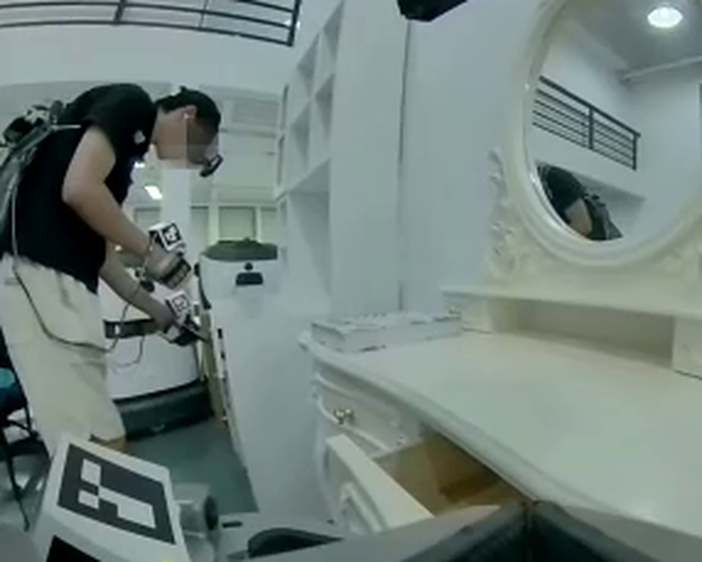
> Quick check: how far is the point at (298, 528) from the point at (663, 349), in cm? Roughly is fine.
51
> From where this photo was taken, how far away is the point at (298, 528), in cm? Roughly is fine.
23
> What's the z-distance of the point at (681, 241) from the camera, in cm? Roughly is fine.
40
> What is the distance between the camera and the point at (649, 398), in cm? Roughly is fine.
29
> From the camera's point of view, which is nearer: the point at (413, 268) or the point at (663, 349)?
point at (663, 349)
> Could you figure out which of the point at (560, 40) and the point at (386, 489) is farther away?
point at (560, 40)
